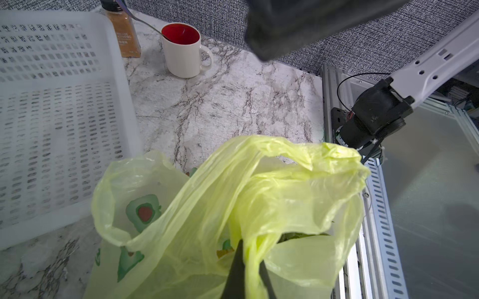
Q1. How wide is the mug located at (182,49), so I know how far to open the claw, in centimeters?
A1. Approximately 8.7 centimeters.

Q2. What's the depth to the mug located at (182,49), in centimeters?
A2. It's roughly 35.2 centimeters from the lens.

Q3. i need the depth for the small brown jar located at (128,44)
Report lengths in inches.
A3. Somewhere near 14.8 inches.

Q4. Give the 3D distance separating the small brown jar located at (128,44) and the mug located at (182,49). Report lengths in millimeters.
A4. It's about 133 millimeters.

